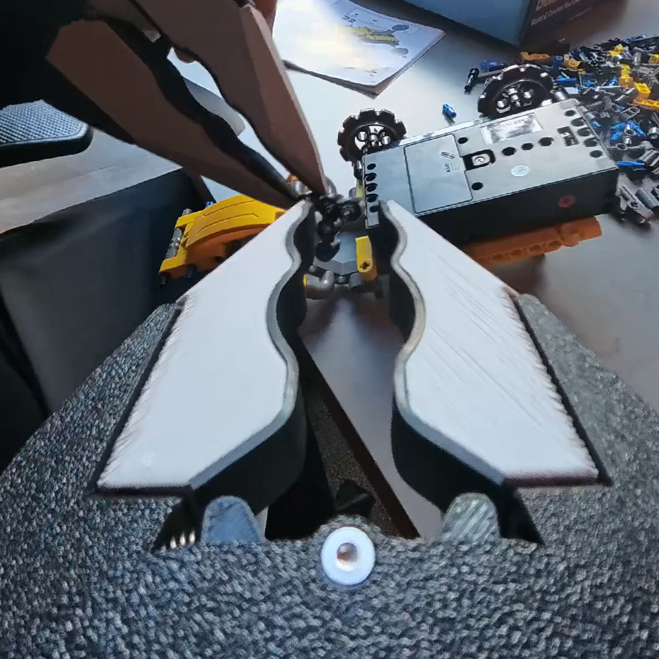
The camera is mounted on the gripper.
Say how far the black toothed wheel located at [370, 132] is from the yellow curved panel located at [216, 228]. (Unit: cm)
Going straight from the black toothed wheel located at [370, 132] to the yellow curved panel located at [216, 228] covers 10.0cm.
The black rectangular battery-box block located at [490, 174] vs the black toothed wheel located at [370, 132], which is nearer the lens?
Between the black rectangular battery-box block located at [490, 174] and the black toothed wheel located at [370, 132], the one more in the foreground is the black rectangular battery-box block.
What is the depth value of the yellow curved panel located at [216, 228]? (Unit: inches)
From the lens, the yellow curved panel located at [216, 228] is about 9.1in away.
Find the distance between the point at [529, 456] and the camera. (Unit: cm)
The distance between the lens and the point at [529, 456] is 6.9cm.
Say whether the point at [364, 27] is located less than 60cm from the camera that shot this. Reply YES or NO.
YES
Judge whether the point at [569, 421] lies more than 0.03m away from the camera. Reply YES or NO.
YES
